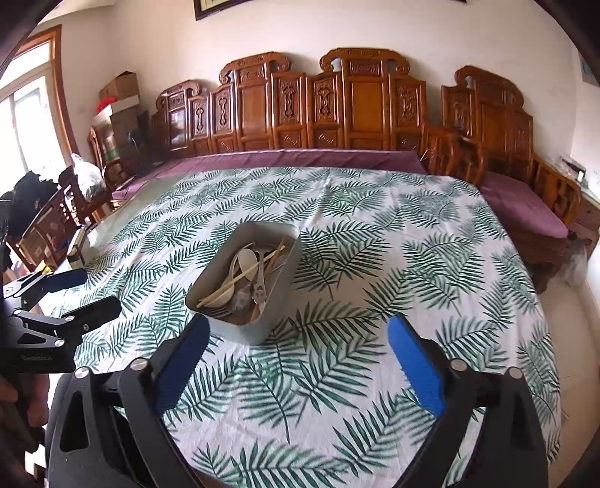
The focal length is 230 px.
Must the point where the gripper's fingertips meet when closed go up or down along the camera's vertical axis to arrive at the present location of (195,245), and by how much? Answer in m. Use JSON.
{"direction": "up", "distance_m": 0.055}

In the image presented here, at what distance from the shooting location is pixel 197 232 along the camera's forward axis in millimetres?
509

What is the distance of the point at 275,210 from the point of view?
0.539 m

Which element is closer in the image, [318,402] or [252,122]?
[318,402]

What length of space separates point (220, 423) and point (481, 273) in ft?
1.566

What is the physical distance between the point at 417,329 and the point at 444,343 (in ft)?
0.153

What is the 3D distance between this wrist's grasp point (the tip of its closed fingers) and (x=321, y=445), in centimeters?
18.0

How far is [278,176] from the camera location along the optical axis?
2.300 ft

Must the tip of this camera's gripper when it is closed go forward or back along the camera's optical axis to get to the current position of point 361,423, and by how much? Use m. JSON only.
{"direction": "forward", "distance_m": 0.069}

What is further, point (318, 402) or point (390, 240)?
point (390, 240)

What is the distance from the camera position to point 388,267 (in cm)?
37.1

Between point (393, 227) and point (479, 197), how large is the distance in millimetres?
382

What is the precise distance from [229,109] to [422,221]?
1437mm

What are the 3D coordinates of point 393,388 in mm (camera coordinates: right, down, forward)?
(112, 160, 223)

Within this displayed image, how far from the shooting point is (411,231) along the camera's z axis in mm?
436

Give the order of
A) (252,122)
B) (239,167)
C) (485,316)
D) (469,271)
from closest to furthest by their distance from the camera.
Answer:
(485,316)
(469,271)
(239,167)
(252,122)

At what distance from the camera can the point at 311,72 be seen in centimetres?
107.5

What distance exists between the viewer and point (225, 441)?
0.190 metres

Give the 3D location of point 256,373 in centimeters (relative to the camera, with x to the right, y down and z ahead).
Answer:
(-5.3, 15.0, 26.0)

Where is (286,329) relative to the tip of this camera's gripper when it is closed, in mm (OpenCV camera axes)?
(-17, 67, 177)

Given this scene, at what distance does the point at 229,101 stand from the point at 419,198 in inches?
54.68

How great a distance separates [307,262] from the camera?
1.310 ft

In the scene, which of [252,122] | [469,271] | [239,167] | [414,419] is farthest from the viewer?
[252,122]

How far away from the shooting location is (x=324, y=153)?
1.159m

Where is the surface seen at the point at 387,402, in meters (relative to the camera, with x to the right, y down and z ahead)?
(0.102, 0.172, 0.212)

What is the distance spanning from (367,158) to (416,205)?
64.3 centimetres
